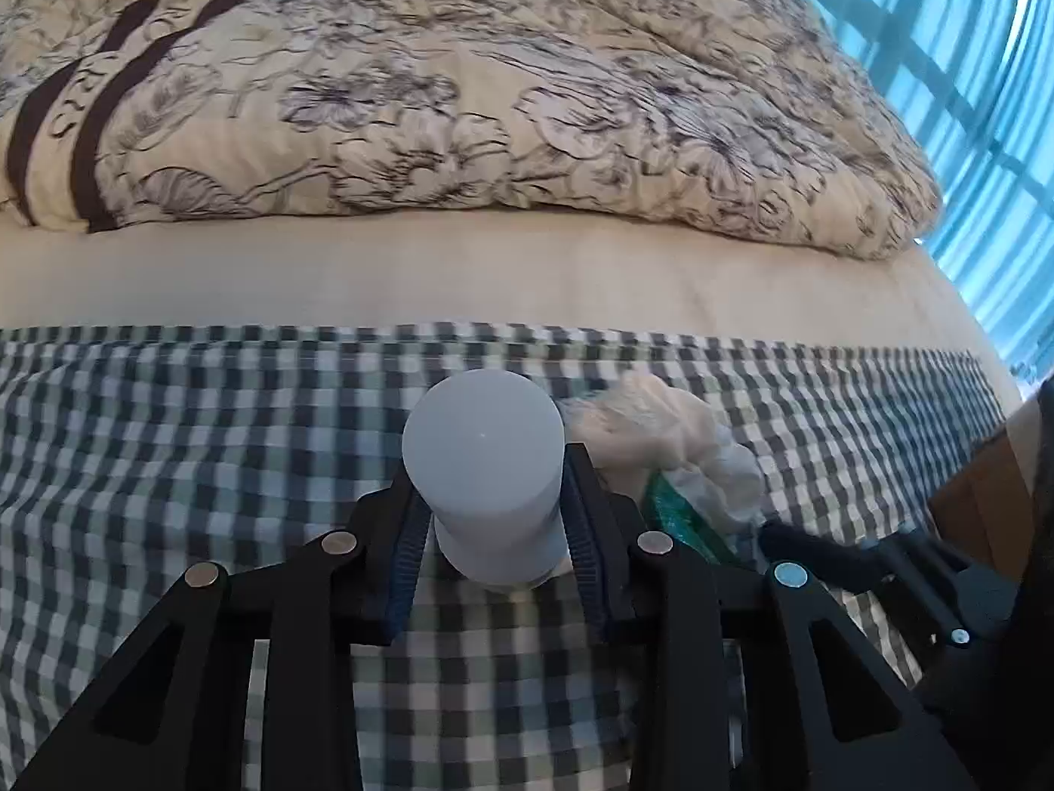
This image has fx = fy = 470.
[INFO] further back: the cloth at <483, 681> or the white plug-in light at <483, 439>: the cloth
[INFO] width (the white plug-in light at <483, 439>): 3 cm
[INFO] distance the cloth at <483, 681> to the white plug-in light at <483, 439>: 11 cm
